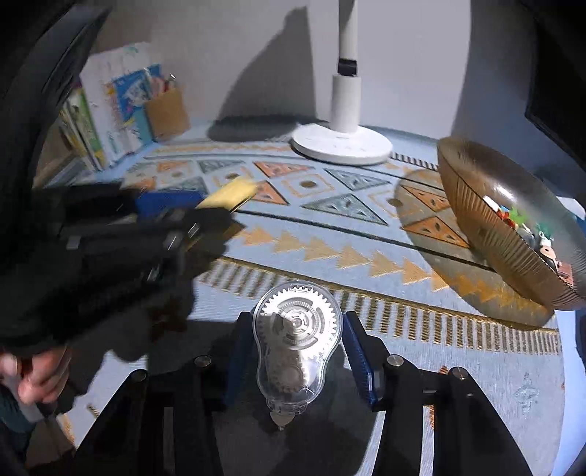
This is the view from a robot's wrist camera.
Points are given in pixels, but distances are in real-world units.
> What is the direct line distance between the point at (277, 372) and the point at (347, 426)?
53 millimeters or so.
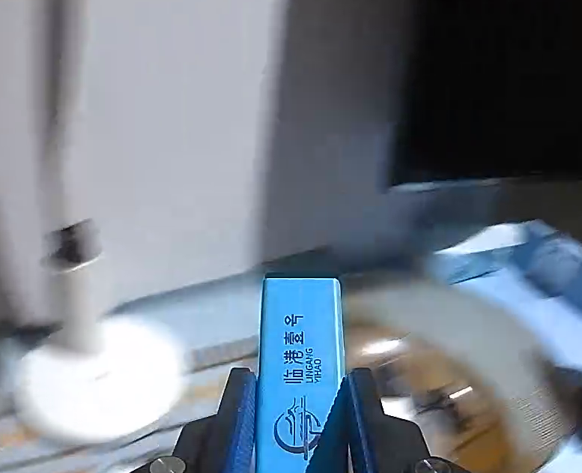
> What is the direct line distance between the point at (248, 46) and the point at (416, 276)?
289 millimeters or so.
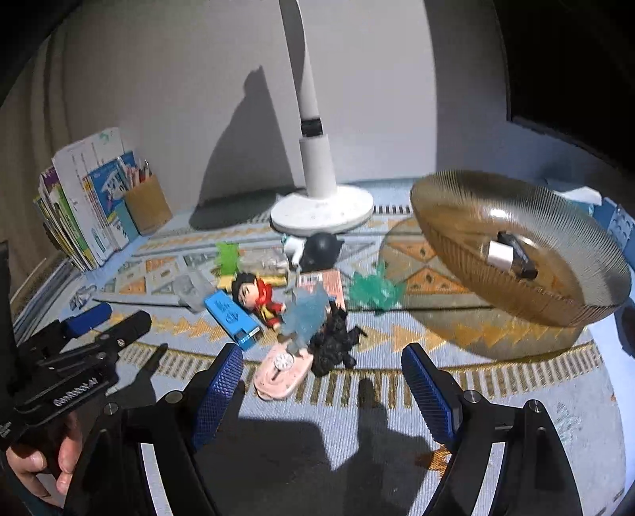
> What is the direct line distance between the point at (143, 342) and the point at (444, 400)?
274 millimeters or so.
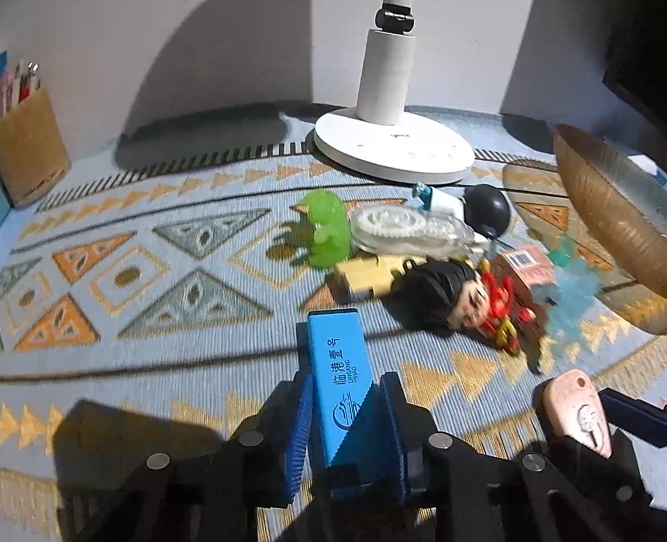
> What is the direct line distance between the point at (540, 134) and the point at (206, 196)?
478 millimeters or so.
